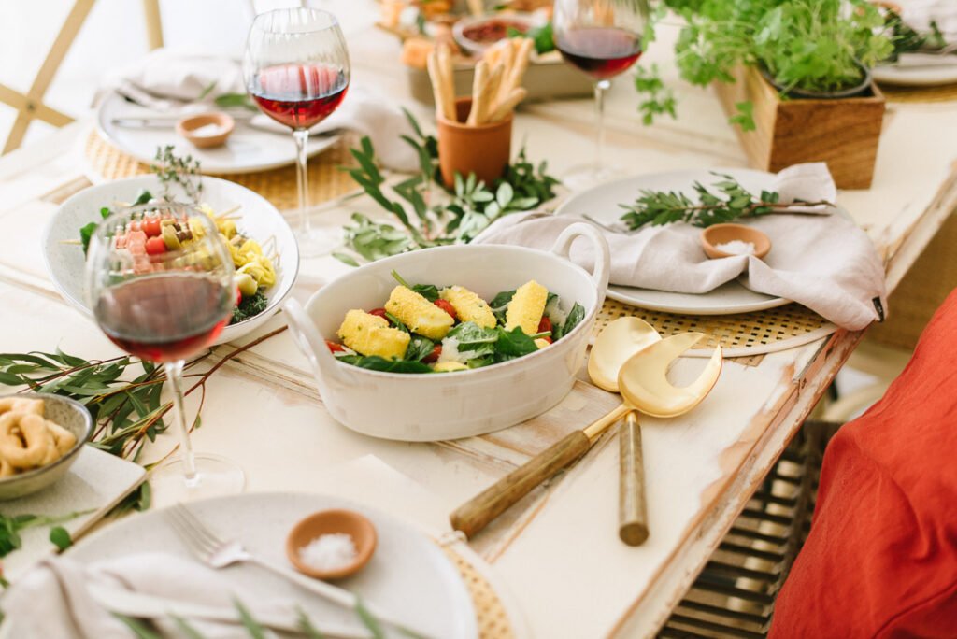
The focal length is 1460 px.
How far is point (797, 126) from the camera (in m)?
1.644
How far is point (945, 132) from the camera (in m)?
1.787
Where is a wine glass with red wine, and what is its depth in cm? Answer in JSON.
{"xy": [166, 315], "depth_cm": 110.3}
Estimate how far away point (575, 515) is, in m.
1.172
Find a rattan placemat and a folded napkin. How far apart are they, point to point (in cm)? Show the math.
Rattan placemat: pixel (257, 181), depth ≈ 169.0 cm
Folded napkin: pixel (786, 272), depth ≈ 140.6 cm
Difference in the image plane ≈ 56.3 cm
Depth difference = 169.0 - 140.6 = 28.4 cm
Straight-line distance = √(difference in the image plane² + depth difference²) = √(56.3² + 28.4²) = 63.1 cm
